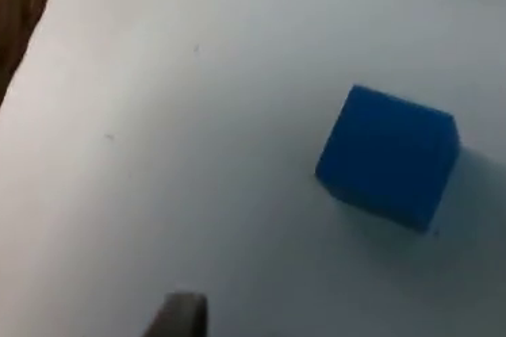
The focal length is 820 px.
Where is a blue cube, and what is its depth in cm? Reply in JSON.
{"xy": [391, 152], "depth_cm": 38.1}
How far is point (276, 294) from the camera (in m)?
0.427
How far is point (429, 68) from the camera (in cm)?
44.4
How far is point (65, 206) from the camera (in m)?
0.485
